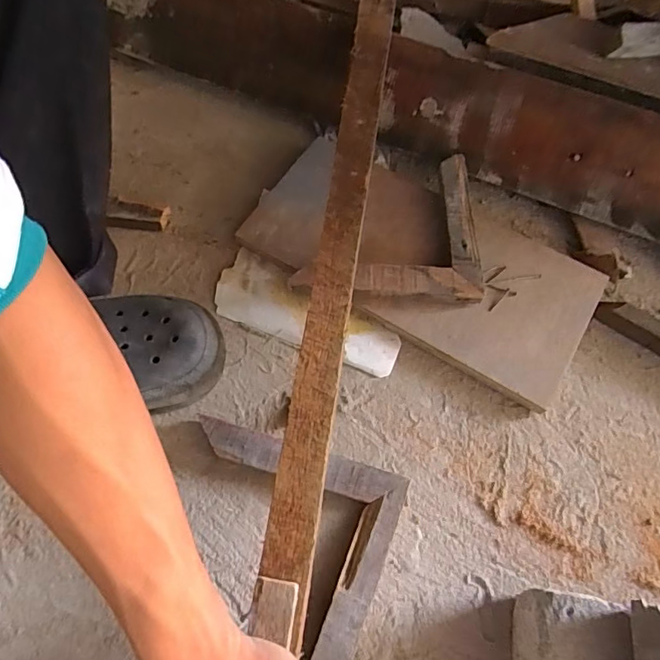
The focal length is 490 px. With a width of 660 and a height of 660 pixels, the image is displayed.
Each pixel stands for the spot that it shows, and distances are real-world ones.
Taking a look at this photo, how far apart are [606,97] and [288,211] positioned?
37.2 centimetres

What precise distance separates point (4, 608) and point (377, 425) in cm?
35.2

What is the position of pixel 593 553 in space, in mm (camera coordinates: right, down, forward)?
(235, 199, 439)

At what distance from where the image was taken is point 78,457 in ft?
0.751

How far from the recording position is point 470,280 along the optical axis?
1.642 feet

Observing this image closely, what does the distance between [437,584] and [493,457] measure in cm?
12.5

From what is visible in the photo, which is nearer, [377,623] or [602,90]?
[377,623]

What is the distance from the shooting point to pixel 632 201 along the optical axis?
21.90 inches

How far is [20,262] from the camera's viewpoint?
0.207 meters

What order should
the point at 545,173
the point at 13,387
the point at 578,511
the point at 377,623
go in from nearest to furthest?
the point at 13,387
the point at 377,623
the point at 578,511
the point at 545,173

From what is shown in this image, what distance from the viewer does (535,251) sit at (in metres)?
0.551

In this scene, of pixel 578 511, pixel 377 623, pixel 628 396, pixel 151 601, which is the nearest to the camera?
pixel 151 601

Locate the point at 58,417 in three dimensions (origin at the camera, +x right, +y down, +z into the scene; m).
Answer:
(-0.122, 0.039, 0.221)

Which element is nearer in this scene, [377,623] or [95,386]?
[95,386]

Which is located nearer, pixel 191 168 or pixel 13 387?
pixel 13 387

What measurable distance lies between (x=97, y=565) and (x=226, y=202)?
43.6cm

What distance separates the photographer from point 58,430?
0.729 ft

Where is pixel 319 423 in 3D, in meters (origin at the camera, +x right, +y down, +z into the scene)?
(-0.008, 0.075, 0.397)

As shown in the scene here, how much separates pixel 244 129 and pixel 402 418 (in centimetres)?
42.7

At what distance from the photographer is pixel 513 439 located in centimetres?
48.1

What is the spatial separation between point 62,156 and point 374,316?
313 millimetres

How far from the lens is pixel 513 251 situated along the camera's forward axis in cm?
55.1

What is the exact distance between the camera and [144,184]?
23.61 inches
